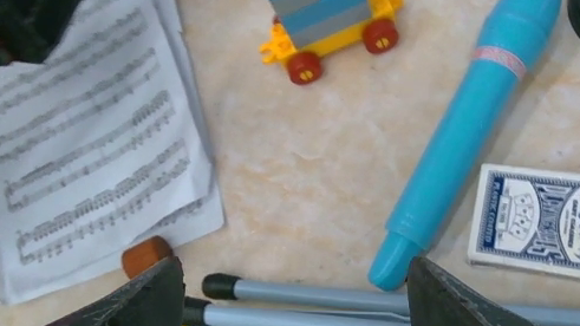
Operator: If you flipped this picture across its vertical axis, on which side of the sheet music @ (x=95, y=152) would the blue toy microphone be: right or left?
Robot: left
Operator: To put the blue toy microphone on the opposite side of the sheet music in the camera's view, should it be moved left or right?
Robot: left
